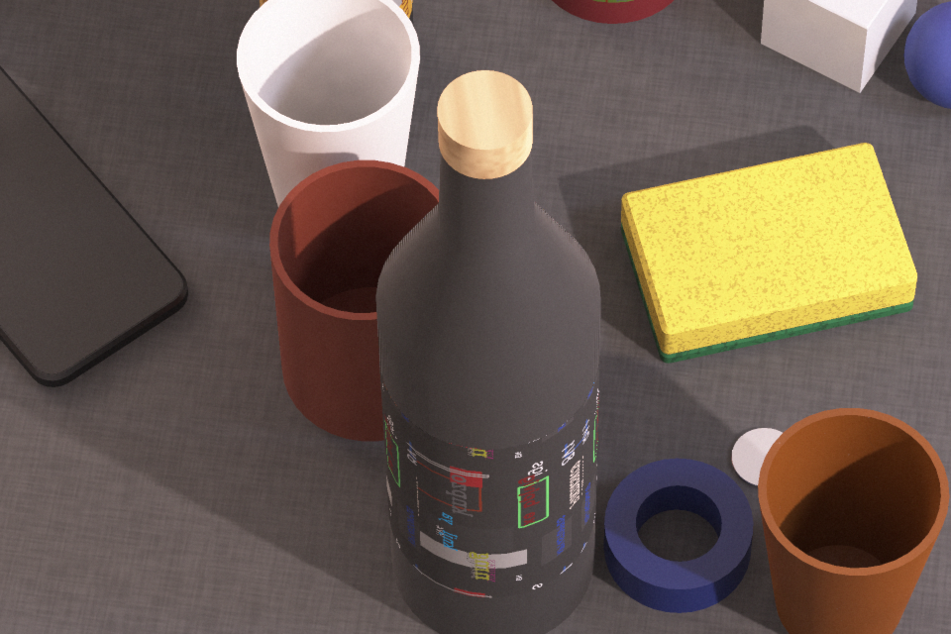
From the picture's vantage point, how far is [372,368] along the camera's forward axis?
5.219 ft

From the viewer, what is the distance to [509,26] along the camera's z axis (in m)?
1.736

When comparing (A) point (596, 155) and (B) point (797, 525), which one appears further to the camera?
(A) point (596, 155)

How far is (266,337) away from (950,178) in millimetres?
277

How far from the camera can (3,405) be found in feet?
5.408

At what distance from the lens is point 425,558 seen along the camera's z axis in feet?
5.087

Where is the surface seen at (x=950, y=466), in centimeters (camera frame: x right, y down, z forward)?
(18.0, 5.6, 163.0)

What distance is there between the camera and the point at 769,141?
1706 mm

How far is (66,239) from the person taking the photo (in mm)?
1677

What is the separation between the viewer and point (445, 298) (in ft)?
4.642

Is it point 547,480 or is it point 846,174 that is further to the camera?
point 846,174

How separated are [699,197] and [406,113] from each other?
125mm

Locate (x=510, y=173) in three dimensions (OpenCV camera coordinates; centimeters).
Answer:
(1.1, -4.5, 136.4)

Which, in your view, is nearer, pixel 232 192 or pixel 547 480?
pixel 547 480

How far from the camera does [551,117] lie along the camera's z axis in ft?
5.621

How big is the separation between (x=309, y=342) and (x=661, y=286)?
145 millimetres

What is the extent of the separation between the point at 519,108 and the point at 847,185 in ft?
1.108
